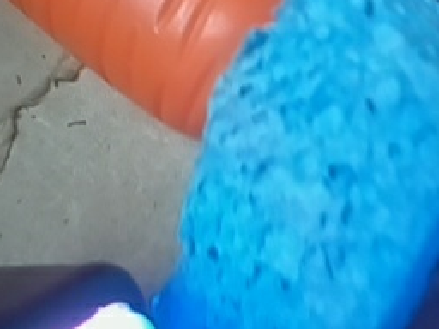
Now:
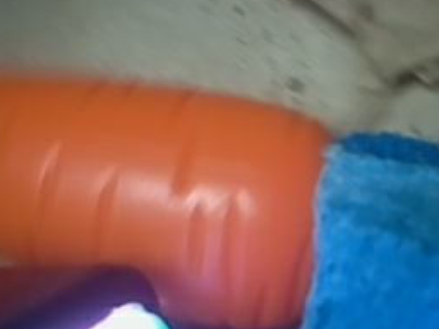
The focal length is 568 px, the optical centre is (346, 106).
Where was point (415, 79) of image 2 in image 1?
out of view
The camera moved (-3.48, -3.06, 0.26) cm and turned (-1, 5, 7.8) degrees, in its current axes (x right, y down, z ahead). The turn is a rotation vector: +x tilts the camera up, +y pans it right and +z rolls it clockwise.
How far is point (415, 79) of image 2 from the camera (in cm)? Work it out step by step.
Match in image 1: out of view, so can't triangulate
Estimated depth ≈ 9.0 cm
